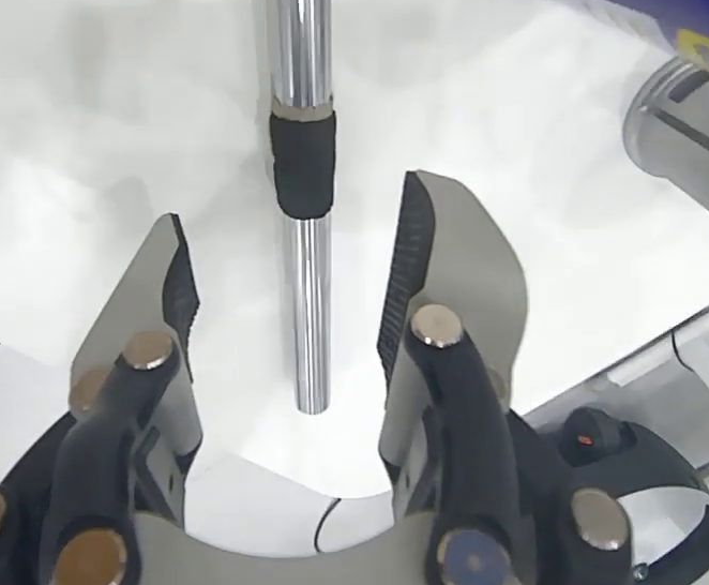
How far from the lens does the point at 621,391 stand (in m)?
1.37

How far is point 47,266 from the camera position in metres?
0.18

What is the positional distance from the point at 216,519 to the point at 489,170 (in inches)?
61.94

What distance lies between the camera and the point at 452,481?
7.0 cm

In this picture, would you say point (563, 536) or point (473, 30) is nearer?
point (563, 536)

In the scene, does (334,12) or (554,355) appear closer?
(334,12)

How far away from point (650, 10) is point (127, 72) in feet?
0.43

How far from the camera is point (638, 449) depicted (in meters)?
1.31

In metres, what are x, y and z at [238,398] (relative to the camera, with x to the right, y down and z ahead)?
(-0.053, 0.047, 0.238)

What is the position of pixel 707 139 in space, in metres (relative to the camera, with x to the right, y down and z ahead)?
(0.104, -0.043, 0.151)

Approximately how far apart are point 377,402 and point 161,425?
0.576ft

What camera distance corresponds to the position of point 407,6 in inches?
5.39

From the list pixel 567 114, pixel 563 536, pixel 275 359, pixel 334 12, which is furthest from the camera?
pixel 275 359

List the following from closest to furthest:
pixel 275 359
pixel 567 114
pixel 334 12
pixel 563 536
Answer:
pixel 563 536, pixel 334 12, pixel 567 114, pixel 275 359

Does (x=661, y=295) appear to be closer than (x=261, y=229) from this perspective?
No

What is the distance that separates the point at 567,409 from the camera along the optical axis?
1.37 meters

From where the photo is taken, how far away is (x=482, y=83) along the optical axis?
156 mm

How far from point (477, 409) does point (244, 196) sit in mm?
118

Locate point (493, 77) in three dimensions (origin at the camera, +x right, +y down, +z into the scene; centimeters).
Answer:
(4.3, -6.5, 15.5)

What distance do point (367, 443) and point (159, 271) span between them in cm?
18.6

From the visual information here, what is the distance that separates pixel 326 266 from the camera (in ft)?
0.61

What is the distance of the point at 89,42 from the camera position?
0.13 meters

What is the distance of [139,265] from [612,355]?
21.9 cm
